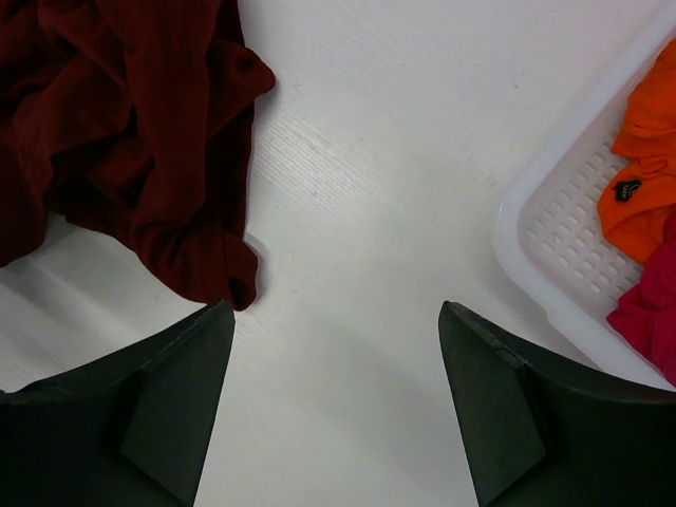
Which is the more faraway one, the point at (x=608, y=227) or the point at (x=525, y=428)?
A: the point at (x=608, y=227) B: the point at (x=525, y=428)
A: the point at (x=608, y=227)
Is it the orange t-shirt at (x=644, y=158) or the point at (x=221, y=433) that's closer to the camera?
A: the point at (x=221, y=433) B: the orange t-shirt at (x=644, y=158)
B: the orange t-shirt at (x=644, y=158)
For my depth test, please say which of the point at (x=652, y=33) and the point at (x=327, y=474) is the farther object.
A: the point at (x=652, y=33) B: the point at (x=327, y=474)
B: the point at (x=327, y=474)
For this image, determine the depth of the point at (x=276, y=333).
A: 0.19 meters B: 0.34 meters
B: 0.34 meters
